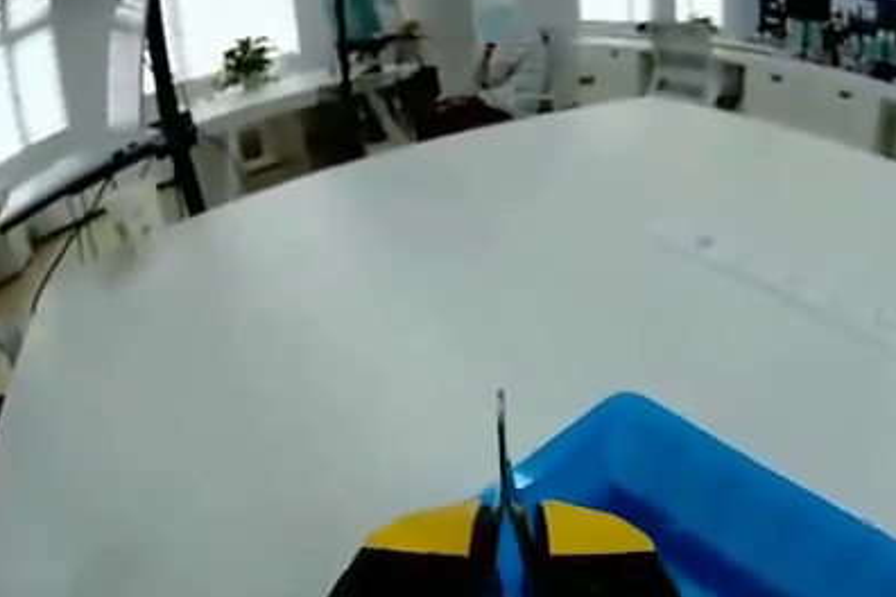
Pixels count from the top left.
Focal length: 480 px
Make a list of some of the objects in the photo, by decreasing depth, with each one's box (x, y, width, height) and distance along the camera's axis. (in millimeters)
white cabinet: [575, 43, 70, 63]; 2984 mm
white chair: [649, 23, 73, 83]; 2451 mm
green potted plant: [217, 36, 59, 54]; 2405 mm
white cabinet: [742, 63, 138, 89]; 1805 mm

